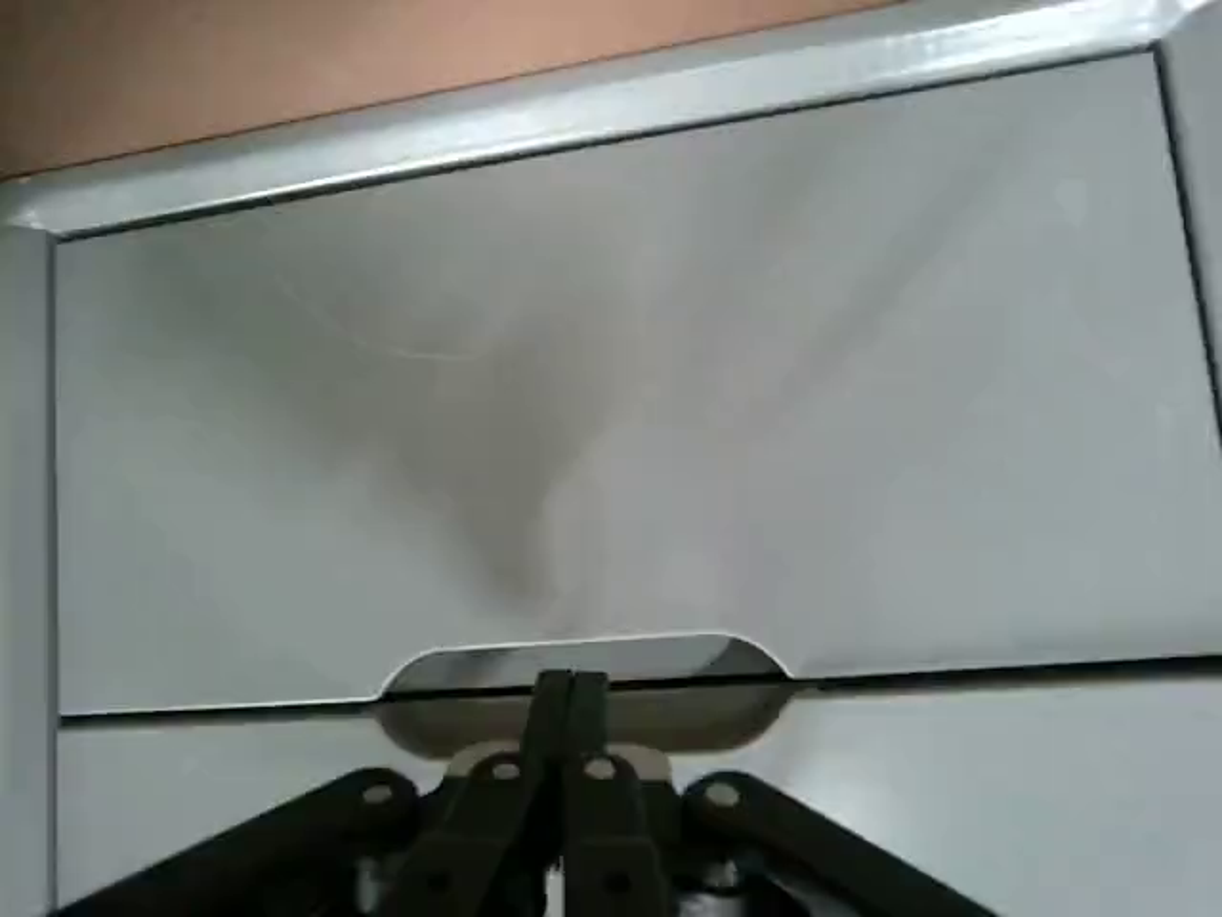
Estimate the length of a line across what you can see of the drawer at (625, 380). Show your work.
Physical size ≈ 13.0 cm
Edges: (609, 145), (644, 635)
Size in pixels = sqrt((644 - 609)^2 + (635 - 145)^2) = 491 px
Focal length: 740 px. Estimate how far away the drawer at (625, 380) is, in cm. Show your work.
Distance = focal length * physical size / size in pixels = 740 * 13.0 / 491 = 19.6 cm
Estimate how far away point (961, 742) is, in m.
0.173
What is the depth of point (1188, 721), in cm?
16.5
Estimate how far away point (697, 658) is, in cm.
19.2
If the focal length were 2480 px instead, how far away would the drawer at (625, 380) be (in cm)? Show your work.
Distance = focal length * physical size / size in pixels = 2480 * 13.0 / 491 = 65.7 cm
